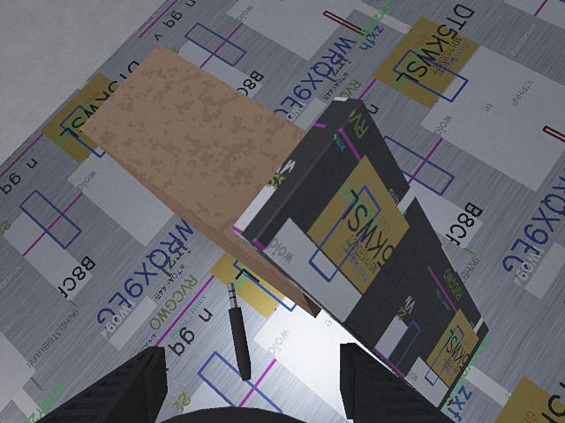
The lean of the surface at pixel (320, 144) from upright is 58°.
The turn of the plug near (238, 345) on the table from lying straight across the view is 78°.
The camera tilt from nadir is 20°.
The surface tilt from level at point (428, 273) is 57°.
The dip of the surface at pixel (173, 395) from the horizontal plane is 0°.
